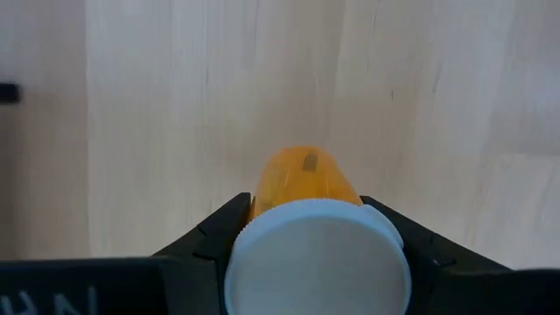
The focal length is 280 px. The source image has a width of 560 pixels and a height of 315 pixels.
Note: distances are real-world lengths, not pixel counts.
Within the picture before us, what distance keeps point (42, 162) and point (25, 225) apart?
0.04 m

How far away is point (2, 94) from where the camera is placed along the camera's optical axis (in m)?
0.15

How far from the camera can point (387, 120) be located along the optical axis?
165 millimetres

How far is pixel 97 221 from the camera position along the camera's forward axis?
0.18 m

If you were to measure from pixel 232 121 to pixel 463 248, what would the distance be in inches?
5.13

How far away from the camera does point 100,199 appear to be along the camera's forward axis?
17.4cm

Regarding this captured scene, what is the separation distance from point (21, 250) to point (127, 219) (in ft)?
0.24

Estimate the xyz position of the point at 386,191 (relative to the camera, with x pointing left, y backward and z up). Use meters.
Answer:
(-0.064, -0.174, -0.019)

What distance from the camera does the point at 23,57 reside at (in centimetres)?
15.7

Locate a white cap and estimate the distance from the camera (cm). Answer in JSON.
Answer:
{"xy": [317, 241], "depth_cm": 5.9}

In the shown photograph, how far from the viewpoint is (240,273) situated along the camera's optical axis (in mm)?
61

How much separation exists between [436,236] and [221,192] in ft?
0.42

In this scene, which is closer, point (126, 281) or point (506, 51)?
point (126, 281)

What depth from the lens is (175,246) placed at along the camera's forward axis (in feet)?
0.22

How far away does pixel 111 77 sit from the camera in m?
0.16

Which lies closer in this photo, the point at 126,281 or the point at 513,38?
the point at 126,281

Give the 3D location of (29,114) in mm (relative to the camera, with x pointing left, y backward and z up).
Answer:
(147, -163, 27)
